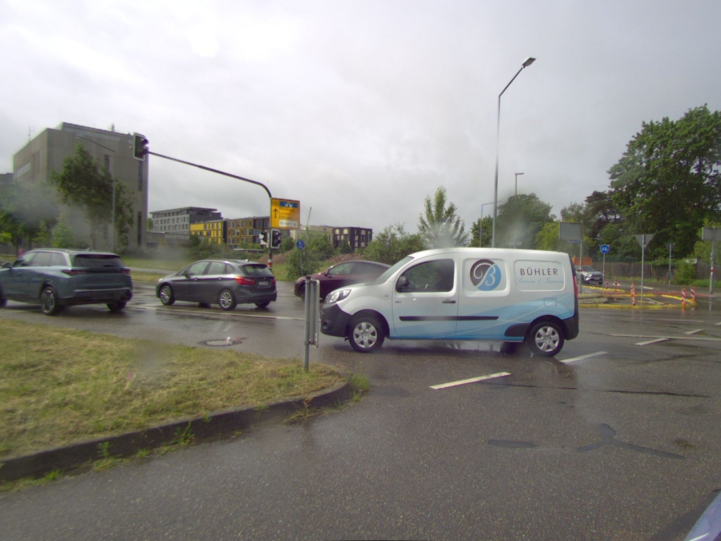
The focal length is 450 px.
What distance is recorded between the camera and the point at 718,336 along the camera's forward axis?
962cm

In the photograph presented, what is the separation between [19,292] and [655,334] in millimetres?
16162

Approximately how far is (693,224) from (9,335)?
212 ft

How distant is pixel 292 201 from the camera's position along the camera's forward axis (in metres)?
23.8

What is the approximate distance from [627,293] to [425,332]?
75.5 feet

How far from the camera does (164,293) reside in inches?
599

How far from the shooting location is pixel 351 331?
7.48 m

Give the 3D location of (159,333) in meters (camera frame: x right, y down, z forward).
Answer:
(-3.98, 1.20, 9.10)

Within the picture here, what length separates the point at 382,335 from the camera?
7615 millimetres

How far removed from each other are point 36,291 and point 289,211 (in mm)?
13097

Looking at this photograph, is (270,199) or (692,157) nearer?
(270,199)

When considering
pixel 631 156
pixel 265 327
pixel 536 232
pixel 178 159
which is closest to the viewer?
pixel 265 327

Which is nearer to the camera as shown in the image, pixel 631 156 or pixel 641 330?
pixel 641 330

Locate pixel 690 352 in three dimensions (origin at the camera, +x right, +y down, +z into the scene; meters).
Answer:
(5.82, 1.40, 7.64)

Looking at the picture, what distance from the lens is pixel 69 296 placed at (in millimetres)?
11433

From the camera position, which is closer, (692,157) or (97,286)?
(97,286)

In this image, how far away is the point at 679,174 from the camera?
48.4m

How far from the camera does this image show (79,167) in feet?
129

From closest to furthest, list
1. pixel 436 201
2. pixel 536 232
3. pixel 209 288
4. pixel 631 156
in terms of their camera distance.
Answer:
pixel 209 288, pixel 436 201, pixel 631 156, pixel 536 232

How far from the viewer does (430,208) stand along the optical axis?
29.6 meters

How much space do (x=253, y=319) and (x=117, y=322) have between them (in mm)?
3054

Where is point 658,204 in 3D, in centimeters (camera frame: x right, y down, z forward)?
(4015, -859, 5831)

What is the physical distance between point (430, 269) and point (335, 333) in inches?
75.8
